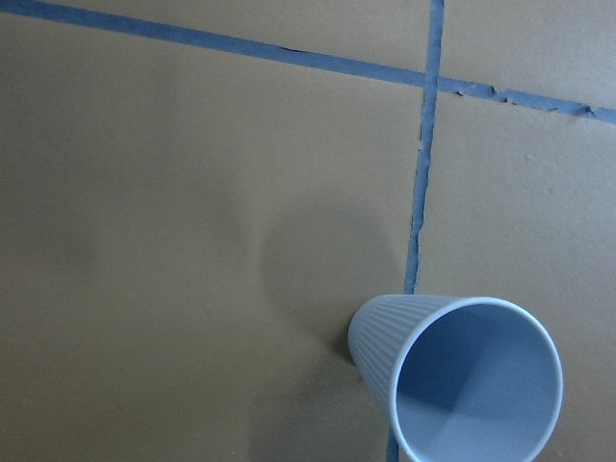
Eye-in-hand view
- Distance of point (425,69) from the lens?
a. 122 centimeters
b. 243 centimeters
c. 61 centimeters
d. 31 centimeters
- d
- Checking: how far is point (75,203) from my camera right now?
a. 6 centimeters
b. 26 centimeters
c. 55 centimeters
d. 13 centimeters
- b
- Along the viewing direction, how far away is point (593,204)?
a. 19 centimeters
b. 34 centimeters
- b
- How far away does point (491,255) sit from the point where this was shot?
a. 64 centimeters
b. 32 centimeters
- b
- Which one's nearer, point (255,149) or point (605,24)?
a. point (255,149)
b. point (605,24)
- a
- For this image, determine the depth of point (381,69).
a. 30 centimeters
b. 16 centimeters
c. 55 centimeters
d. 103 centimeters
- a
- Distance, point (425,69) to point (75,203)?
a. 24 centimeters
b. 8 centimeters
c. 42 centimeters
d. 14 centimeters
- a
